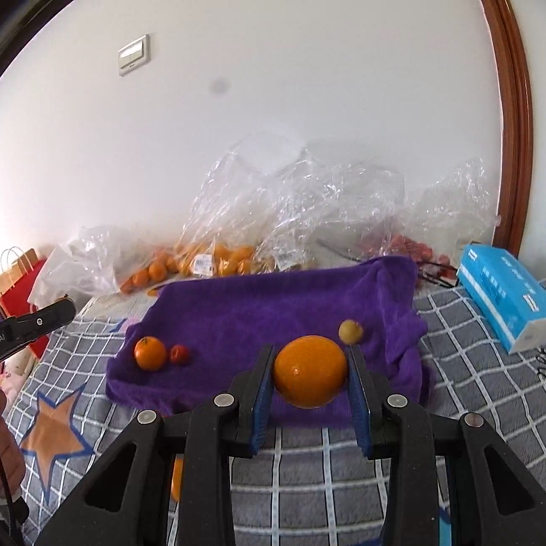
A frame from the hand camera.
### Assuming identical actual sizes, which would cover more pixels: the orange fruit at pixel [311, 366] or the blue tissue pack?
the orange fruit

### If the orange fruit at pixel [311, 366] tows the blue tissue pack behind it, which way is the pair heading in the image, right or left?
left

### Which way, right or left in the image, would the blue tissue pack be shoved if the orange fruit at pixel [311, 366] were pushed straight into it?
right

